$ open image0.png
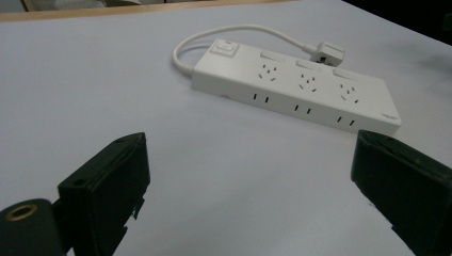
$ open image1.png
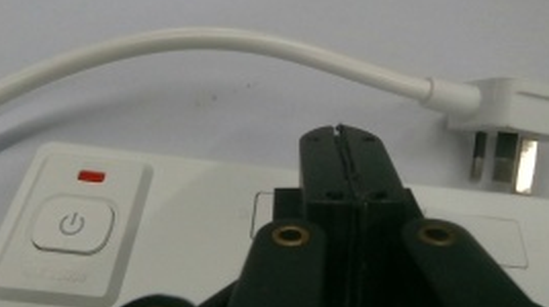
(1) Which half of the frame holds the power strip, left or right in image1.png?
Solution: left
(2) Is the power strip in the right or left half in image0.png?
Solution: right
